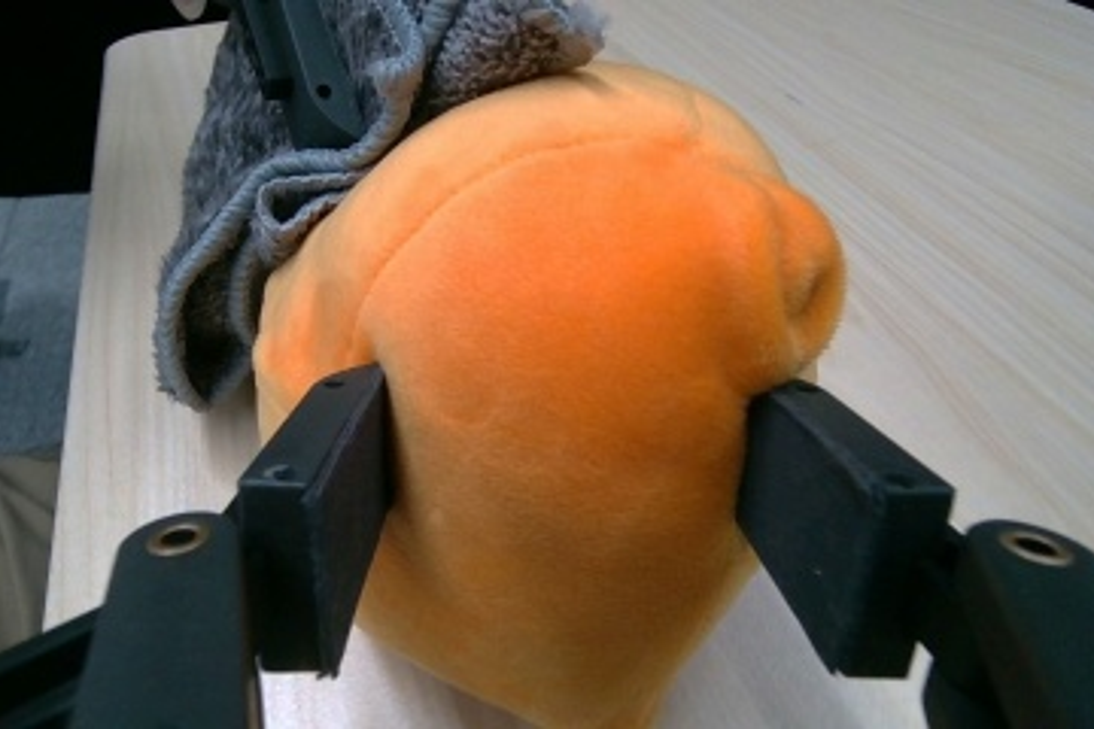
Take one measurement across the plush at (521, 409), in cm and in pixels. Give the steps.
Actual size: about 10.0 cm
Opposite edges: (371, 633), (725, 107)
Size in pixels = sqrt((725 - 371)^2 + (633 - 107)^2) = 634 px
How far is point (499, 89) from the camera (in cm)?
12.1
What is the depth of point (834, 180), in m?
0.293
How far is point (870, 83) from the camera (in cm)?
35.9
